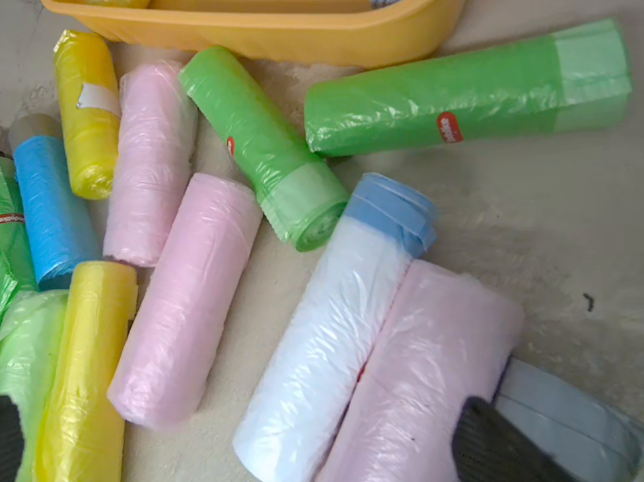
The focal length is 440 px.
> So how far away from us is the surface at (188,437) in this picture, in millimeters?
274 mm.
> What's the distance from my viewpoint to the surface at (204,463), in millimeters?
267 mm.
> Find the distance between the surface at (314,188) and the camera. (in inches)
9.7 in.
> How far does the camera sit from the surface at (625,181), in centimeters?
24.2 cm.
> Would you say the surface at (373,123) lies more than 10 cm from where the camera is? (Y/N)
Y.
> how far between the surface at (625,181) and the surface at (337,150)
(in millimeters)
136 mm.
